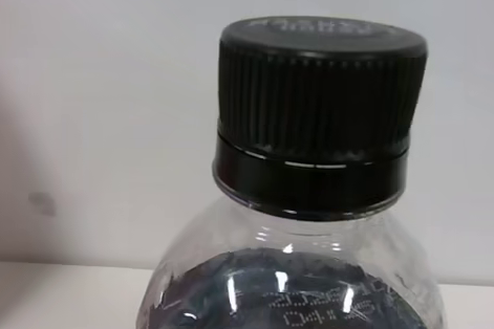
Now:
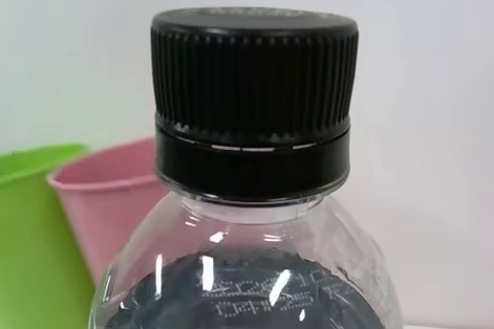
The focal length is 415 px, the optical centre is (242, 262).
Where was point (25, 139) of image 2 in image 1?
out of view
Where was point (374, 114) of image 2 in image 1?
out of view
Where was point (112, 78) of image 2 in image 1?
out of view
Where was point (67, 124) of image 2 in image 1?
out of view
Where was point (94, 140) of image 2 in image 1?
out of view
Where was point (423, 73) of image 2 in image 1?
out of view
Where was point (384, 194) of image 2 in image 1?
[118, 40]
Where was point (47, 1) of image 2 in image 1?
out of view
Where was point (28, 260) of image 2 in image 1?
out of view
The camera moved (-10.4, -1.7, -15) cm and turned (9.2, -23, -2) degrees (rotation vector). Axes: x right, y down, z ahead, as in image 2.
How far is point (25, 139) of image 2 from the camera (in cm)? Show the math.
Same point in image 1: out of view, so can't triangulate
Depth by eye ≈ 52.7 cm
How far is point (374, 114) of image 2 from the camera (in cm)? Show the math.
Same point in image 1: out of view, so can't triangulate
Depth by eye ≈ 36.1 cm
